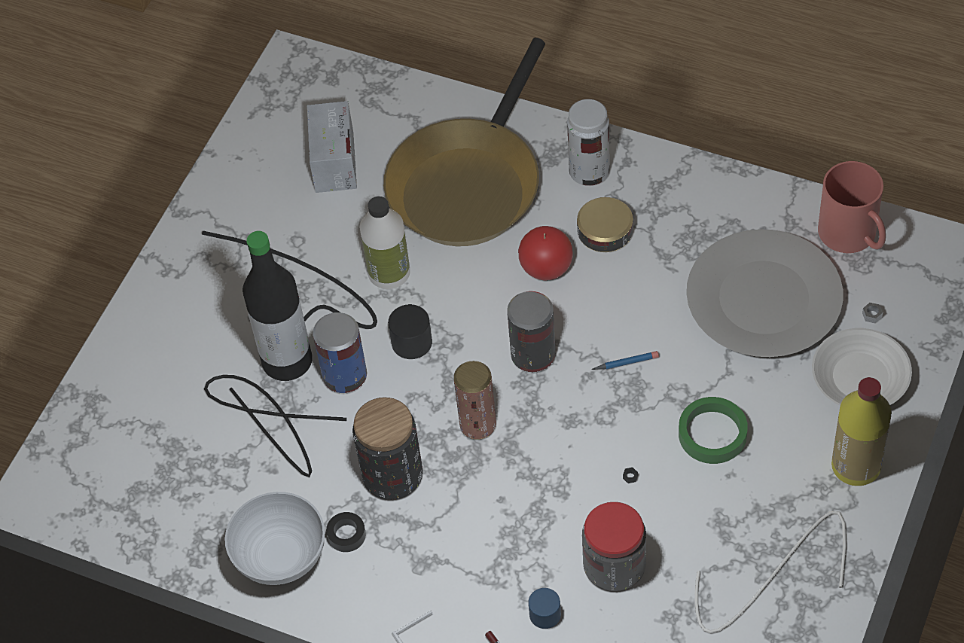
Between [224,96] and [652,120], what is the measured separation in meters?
0.86

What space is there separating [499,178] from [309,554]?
70.9 centimetres

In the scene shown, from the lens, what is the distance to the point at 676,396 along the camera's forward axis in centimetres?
308.6

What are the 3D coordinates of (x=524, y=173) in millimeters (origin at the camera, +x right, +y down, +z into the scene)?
(66, -230, 3309)

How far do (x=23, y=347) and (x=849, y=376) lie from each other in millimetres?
1632

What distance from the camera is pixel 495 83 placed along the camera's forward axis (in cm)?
424.2

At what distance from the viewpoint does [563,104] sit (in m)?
4.20

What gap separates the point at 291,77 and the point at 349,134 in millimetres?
232

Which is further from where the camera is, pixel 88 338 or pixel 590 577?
pixel 88 338

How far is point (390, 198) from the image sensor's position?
3.27m

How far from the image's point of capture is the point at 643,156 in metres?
3.34

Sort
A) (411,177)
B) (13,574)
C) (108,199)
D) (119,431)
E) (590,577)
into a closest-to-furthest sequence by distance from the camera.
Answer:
(13,574) < (590,577) < (119,431) < (411,177) < (108,199)

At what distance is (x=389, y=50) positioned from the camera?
4.31m

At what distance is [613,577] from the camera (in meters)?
2.88

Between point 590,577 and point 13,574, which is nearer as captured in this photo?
point 13,574

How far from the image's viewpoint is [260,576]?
2946 millimetres

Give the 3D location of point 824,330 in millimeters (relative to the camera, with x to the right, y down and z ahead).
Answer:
(501, 13, 3115)

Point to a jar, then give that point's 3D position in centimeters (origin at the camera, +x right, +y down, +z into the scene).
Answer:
(588, 142), at (16.1, -27.0, 321.5)
